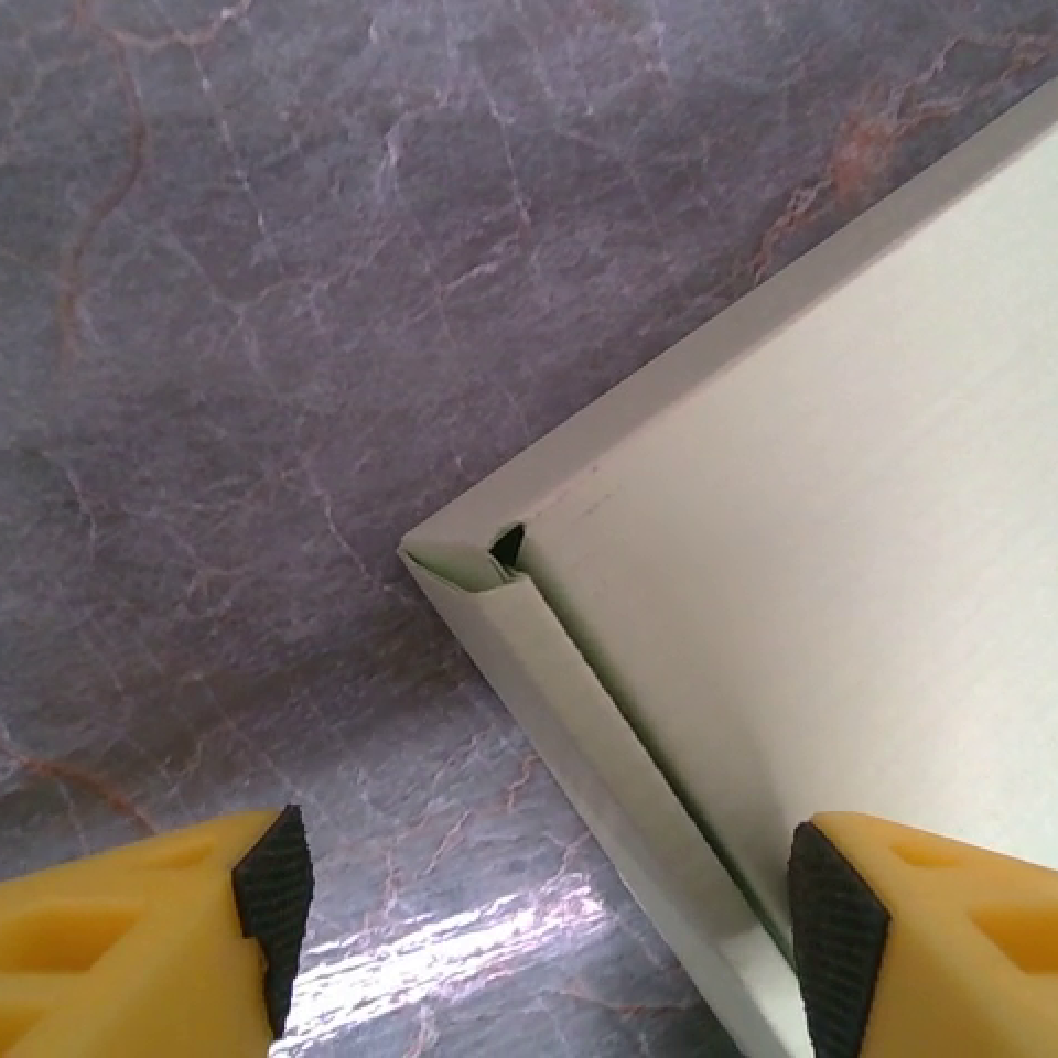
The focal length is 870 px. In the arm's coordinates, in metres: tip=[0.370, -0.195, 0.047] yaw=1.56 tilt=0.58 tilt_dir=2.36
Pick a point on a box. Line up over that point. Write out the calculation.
Box: pixel (898, 552)
Spot straight below the gripper: (452, 764)
Gap right in the image ~ 0.042 m
Gap up in the image ~ 0.030 m
Image right, in the arm's axes = (cos(yaw), sin(yaw)) = (cos(1.56), sin(1.56)) = (0.011, 1.000)
Image up, in the arm's axes = (-sin(yaw), cos(yaw)) = (-1.000, 0.011)
Move = gap right * image right + gap up * image up = 0.042 * (0.011, 1.000) + 0.030 * (-1.000, 0.011) = (-0.030, 0.042) m
Goal = tip + move = (0.370, -0.195) + (-0.030, 0.042) = (0.340, -0.153) m
Length of the move = sqrt((-0.030)**2 + 0.042**2) = 0.052 m
Lined up before moving (within 0.02 m)? 0.052 >= 0.02, so no
